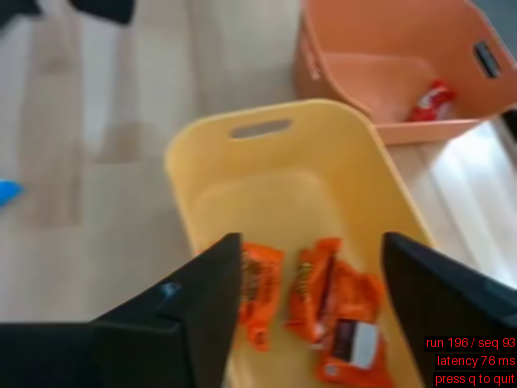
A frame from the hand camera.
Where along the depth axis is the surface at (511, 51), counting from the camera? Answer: 194.8 centimeters
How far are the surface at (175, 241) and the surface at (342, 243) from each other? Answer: 13.2 centimeters
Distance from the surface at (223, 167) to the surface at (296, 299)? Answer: 11.1 centimeters
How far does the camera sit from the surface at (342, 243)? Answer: 28.4 centimeters
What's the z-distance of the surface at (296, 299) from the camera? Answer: 24.2 centimeters
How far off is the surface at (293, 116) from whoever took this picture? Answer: 24.9 centimeters
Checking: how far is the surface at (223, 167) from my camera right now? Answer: 27.1 centimeters
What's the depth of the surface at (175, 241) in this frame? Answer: 26.7 centimeters
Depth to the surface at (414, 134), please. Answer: 32.1 centimeters
